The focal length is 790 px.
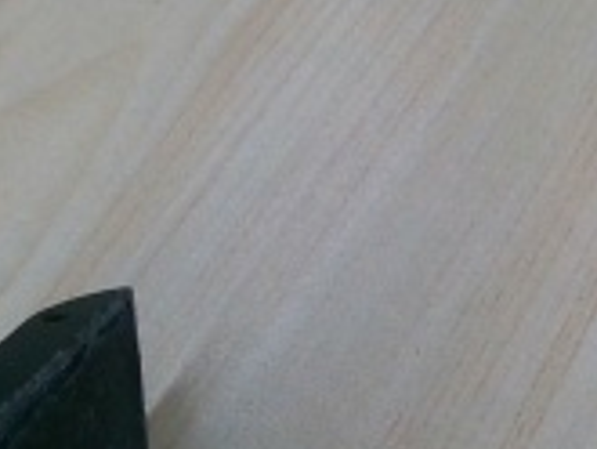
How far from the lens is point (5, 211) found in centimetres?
12.8

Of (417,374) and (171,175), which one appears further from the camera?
(171,175)

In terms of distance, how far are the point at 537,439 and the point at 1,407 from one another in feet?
0.22

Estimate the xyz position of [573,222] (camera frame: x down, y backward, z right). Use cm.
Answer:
(0.0, -11.8, 4.3)

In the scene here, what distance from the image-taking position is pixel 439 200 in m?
0.12

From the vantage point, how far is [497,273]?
0.376 ft

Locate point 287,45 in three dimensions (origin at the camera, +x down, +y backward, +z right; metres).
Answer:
(-0.031, -0.142, -0.001)

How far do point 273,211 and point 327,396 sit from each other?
31 millimetres

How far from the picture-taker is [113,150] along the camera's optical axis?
0.13m

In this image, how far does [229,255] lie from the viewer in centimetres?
12.0

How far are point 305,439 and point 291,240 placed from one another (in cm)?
3.1

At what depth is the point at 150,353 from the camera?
0.11 m

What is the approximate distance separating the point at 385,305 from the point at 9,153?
0.07 metres

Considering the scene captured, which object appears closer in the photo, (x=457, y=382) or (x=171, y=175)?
(x=457, y=382)

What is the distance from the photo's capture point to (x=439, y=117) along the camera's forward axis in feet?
0.43

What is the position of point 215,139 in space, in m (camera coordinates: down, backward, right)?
(-0.014, -0.132, -0.013)

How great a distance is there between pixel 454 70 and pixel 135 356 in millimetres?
77

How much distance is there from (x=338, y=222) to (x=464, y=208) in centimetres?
2.0

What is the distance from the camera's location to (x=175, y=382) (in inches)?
4.34

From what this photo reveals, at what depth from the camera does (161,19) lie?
14.8cm
